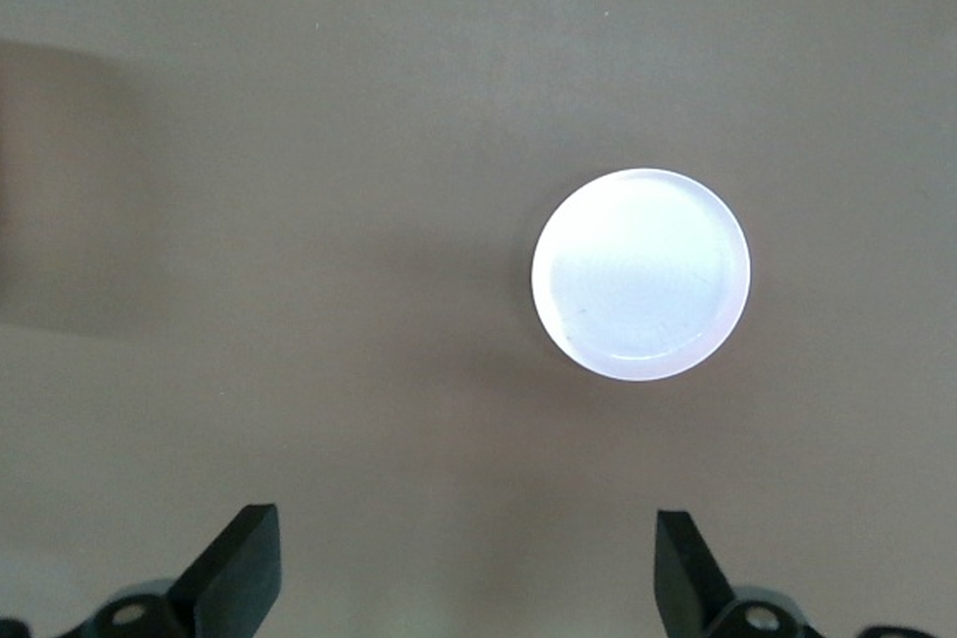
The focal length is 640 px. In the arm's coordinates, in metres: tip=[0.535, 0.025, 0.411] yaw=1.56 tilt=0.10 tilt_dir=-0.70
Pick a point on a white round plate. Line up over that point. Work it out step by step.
White round plate: at (641, 272)
Where the gripper would land: (529, 266)
Gap right in the image: about 0.099 m
Gap up in the image: about -0.006 m
Image right, in the arm's axes = (cos(yaw), sin(yaw)) = (cos(1.56), sin(1.56)) = (0.011, 1.000)
Image up, in the arm's axes = (-sin(yaw), cos(yaw)) = (-1.000, 0.011)
Move = gap right * image right + gap up * image up = 0.099 * (0.011, 1.000) + (-0.006) * (-1.000, 0.011) = (0.007, 0.099) m
New position = tip + move = (0.535, 0.025) + (0.007, 0.099) = (0.542, 0.124) m
Length of the move = sqrt(0.007^2 + 0.099^2) = 0.099 m
Lined up to begin with (within 0.02 m)? 0.099 >= 0.02, so no
